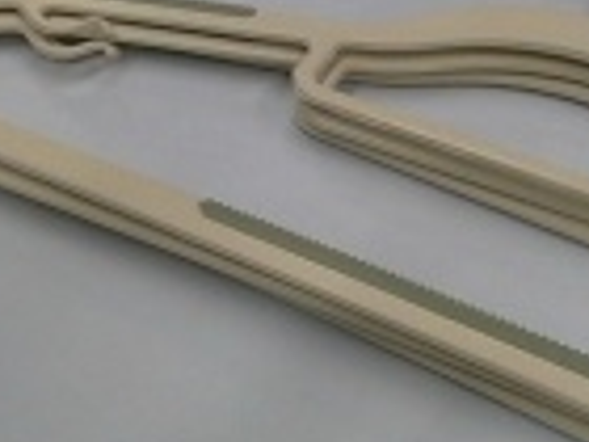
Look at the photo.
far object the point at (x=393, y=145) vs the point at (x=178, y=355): point at (x=393, y=145)
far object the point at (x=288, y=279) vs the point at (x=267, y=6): point at (x=267, y=6)
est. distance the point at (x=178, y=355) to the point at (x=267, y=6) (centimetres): 13.5
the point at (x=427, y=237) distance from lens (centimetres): 24.3
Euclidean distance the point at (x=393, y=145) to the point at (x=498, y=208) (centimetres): 3.4
